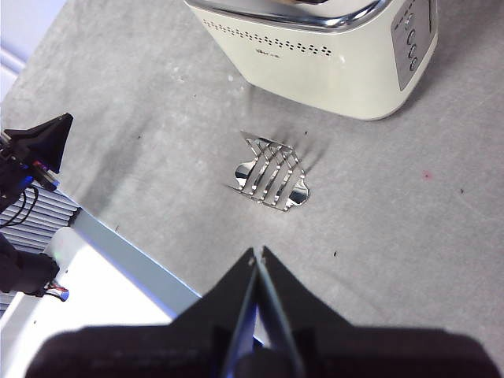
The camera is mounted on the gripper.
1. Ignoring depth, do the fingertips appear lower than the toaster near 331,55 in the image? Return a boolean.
true
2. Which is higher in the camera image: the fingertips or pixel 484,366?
the fingertips
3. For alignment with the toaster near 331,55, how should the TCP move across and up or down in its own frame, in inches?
right: 3 inches / up: 3 inches
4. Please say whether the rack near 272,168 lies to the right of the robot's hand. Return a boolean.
true
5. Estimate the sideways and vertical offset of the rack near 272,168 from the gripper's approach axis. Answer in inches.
right: 1 inch / down: 3 inches
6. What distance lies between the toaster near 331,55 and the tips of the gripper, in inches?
10 inches
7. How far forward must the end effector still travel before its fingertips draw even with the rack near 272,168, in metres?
0.35 metres
